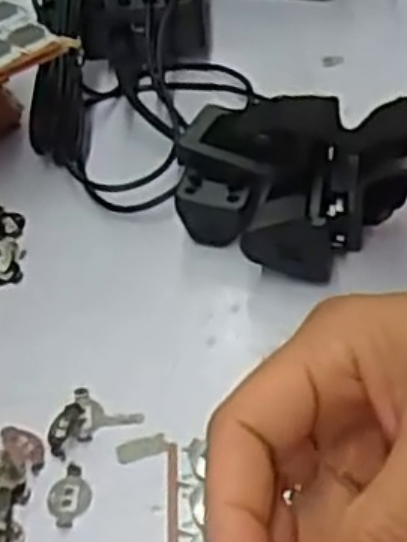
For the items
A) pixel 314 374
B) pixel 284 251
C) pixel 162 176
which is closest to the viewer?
pixel 314 374

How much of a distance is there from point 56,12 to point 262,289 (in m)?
0.189

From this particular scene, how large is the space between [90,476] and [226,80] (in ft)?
0.801

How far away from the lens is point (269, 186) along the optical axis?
40.0 centimetres

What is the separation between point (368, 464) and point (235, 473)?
0.164 feet

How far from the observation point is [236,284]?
41.0 centimetres

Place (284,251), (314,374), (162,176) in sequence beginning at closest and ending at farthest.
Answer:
(314,374) < (284,251) < (162,176)

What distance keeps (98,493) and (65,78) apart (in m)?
0.214

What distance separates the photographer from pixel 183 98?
0.507m

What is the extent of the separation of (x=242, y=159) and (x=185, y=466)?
131mm

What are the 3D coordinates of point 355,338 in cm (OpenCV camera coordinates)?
(4.0, 1.8, 25.0)

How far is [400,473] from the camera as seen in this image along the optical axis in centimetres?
23.3

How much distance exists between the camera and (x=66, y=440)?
0.363 m

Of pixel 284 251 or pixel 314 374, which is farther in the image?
pixel 284 251

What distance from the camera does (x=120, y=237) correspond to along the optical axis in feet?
1.435

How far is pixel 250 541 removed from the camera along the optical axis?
0.774ft

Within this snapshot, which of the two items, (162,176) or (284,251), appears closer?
(284,251)

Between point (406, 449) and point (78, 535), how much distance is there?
0.493ft

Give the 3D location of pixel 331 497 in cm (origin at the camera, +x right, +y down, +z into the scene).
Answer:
(3.6, 6.3, 27.0)

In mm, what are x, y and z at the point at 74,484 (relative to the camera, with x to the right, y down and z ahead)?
(-49, 79, 352)

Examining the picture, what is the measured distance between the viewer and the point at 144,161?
0.469 m

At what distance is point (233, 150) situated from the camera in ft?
1.306
